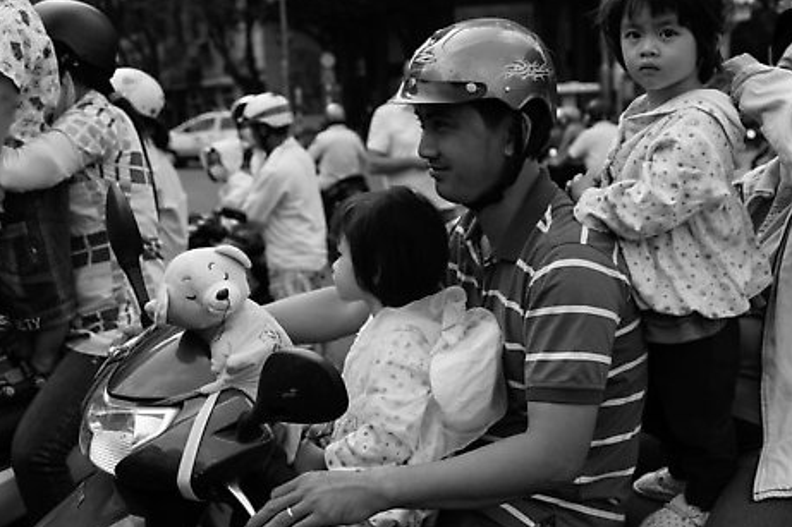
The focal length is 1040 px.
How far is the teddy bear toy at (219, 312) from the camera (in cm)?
190.1
